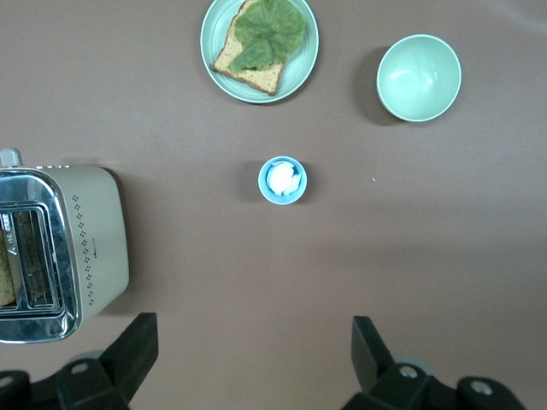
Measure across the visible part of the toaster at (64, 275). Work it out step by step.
True size ≈ 26.1 cm
Edges: (64, 165), (64, 337)
Size in pixels = 337 - 165 = 172 px
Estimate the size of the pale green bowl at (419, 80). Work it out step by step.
True size ≈ 13.7 cm
Edges: (419, 34), (419, 121)
Size in pixels = 121 - 34 = 87 px
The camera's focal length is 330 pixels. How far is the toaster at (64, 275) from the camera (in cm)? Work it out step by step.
Depth = focal length × true size / size in pixels = 330 × 26.1 / 172 = 50.1 cm
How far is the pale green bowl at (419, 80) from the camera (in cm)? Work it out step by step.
Depth = focal length × true size / size in pixels = 330 × 13.7 / 87 = 52.0 cm
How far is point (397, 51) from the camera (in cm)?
54.1
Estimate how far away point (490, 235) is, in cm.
61.8
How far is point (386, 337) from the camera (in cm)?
65.2
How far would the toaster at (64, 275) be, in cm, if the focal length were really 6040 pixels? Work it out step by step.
Depth = focal length × true size / size in pixels = 6040 × 26.1 / 172 = 916.5 cm
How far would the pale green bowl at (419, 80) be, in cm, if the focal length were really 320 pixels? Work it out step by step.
Depth = focal length × true size / size in pixels = 320 × 13.7 / 87 = 50.4 cm
